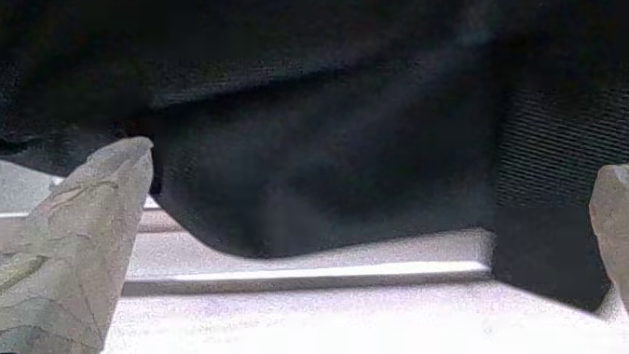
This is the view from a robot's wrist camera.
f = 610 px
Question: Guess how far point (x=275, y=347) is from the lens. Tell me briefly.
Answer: Maybe 23.2 cm.

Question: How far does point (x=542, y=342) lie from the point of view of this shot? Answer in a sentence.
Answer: I'd say 22.7 cm.

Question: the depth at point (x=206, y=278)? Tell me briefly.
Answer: Close to 23.5 cm.

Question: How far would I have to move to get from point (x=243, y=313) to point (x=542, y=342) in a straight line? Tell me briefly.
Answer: Estimated: 11.5 cm.

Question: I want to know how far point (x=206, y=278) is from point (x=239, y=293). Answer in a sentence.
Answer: I'd say 1.4 cm.

